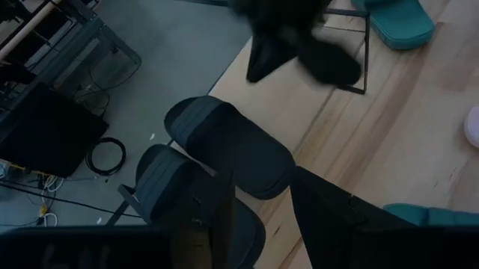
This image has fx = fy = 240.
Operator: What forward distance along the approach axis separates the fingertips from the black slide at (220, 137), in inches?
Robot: 8.4
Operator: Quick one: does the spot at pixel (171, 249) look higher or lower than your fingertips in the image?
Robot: Lower.
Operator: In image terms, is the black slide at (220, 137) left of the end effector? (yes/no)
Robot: Yes.
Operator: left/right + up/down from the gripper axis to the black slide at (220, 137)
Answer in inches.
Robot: 1.5 to the left, 2.3 down
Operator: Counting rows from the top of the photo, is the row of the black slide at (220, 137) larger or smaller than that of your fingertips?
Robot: Smaller.
